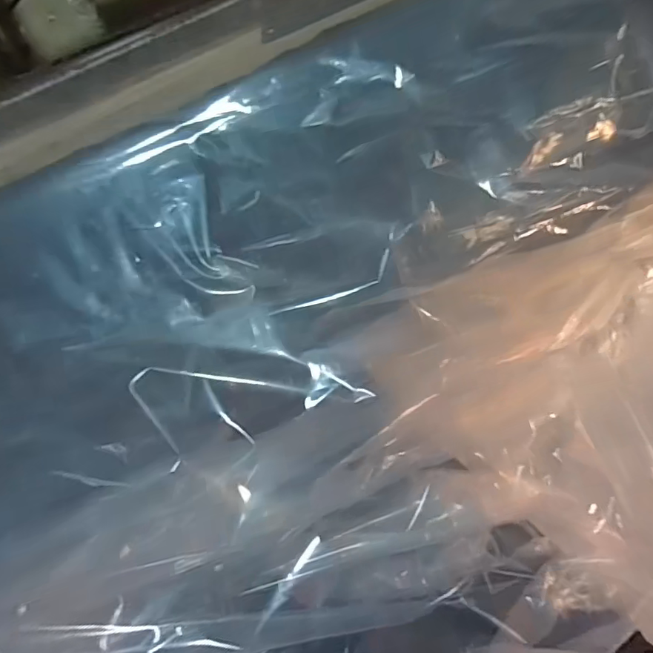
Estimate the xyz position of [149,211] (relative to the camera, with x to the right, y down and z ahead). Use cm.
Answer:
(-11.4, -7.5, 30.8)

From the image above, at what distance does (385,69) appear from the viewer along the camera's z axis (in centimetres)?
32.8

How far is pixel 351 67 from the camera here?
12.93 inches

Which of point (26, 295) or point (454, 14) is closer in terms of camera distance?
point (26, 295)

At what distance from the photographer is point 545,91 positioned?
1.065 feet

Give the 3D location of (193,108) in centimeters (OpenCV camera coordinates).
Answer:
(-9.1, -14.9, 32.4)

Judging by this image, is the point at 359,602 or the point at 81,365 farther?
the point at 359,602

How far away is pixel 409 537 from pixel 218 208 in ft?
0.90

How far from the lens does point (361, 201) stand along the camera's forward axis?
30.8 cm

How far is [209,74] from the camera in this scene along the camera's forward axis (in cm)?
32.7

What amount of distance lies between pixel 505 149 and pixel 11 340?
32.6 centimetres

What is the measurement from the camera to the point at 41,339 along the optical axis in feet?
0.95

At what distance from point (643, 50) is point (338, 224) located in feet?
0.81

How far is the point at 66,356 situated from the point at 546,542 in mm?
380

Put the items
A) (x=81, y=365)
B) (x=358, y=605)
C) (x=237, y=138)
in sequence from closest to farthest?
1. (x=81, y=365)
2. (x=237, y=138)
3. (x=358, y=605)

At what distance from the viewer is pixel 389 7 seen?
34.6cm

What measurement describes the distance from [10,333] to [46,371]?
0.03 m

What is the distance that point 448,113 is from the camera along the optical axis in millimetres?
321

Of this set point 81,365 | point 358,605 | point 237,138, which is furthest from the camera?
point 358,605

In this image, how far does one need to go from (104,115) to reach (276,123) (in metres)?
0.12

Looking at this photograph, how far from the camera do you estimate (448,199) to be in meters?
0.31

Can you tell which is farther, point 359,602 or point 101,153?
point 359,602

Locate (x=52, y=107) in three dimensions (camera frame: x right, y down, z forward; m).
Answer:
(-0.177, -0.142, 0.305)
